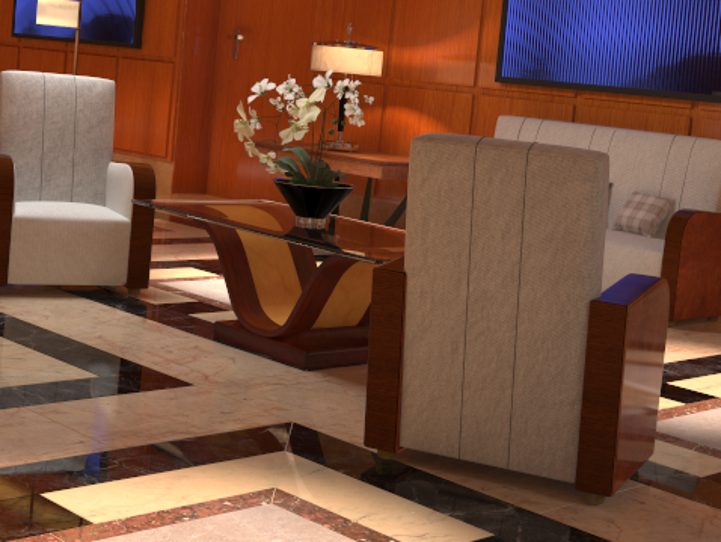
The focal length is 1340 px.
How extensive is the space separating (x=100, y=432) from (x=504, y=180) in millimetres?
1396

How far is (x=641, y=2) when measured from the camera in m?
7.42

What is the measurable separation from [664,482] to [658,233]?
3288mm

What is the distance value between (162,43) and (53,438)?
7.32 meters

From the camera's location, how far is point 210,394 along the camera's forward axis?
449cm

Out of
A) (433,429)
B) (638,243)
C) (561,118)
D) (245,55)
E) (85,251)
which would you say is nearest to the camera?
(433,429)

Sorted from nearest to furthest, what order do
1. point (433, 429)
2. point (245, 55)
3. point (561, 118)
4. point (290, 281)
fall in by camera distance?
point (433, 429) → point (290, 281) → point (561, 118) → point (245, 55)

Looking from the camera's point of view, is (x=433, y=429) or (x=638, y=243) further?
(x=638, y=243)

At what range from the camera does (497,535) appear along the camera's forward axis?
3365 mm

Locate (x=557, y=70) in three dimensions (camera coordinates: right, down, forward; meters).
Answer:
(1.17, -1.19, 7.86)

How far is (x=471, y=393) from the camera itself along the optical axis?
3.73m

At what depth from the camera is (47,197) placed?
246 inches

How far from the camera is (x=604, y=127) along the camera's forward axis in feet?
24.4

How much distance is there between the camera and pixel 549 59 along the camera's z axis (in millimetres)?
7898

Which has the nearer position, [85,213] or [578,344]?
[578,344]

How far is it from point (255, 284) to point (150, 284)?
4.03 feet

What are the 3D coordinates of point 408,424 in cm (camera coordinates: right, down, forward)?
(14, 44, 384)

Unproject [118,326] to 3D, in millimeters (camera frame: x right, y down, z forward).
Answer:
(-973, 221, 5440)

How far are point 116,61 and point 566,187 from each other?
8.33 metres

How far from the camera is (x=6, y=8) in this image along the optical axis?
12.5 metres

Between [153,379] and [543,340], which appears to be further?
[153,379]

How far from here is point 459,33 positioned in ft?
27.8

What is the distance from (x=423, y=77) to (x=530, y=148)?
5284mm
